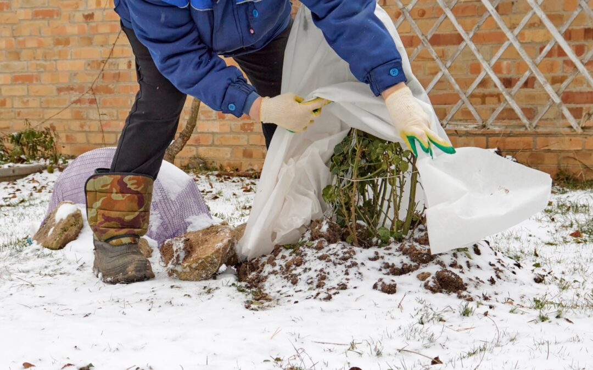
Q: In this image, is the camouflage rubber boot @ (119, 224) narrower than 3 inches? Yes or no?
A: No.
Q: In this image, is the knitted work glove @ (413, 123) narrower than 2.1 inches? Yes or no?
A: No.
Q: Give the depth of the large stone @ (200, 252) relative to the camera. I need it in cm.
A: It's 257.8 centimeters away.
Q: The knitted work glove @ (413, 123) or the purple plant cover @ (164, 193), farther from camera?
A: The farther one is the purple plant cover.
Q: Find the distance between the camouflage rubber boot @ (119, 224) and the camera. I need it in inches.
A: The camouflage rubber boot @ (119, 224) sits about 100.8 inches away.
